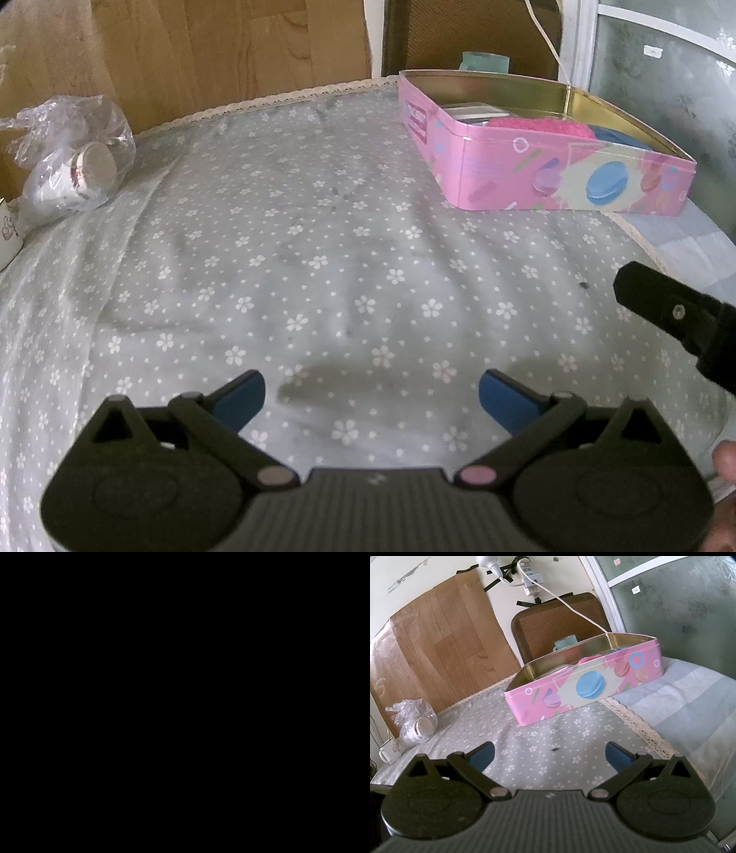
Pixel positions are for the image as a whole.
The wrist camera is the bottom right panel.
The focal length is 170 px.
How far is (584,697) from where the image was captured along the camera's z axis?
10.63 inches

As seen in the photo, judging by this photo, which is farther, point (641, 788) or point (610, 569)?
point (610, 569)

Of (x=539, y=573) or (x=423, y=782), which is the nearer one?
(x=423, y=782)

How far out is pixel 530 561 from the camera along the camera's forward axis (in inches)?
18.12

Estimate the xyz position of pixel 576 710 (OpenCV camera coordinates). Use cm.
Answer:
(4.4, 1.3, 27.1)

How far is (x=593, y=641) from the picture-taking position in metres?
0.504

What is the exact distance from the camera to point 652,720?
7.03 inches

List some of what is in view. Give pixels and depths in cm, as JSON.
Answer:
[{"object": "pink tin", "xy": [576, 691], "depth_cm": 26.5}]

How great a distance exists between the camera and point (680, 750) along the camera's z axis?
12.7 centimetres

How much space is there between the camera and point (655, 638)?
0.240 metres

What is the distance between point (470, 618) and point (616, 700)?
21.43 inches

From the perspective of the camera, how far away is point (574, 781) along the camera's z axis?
0.505 feet

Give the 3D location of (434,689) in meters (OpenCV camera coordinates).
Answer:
(-0.450, -0.052, 0.555)

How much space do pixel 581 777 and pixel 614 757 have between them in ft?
0.206

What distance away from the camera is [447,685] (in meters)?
0.566

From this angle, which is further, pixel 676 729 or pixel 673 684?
pixel 673 684

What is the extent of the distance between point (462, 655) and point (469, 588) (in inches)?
9.96

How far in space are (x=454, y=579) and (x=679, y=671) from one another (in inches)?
28.67
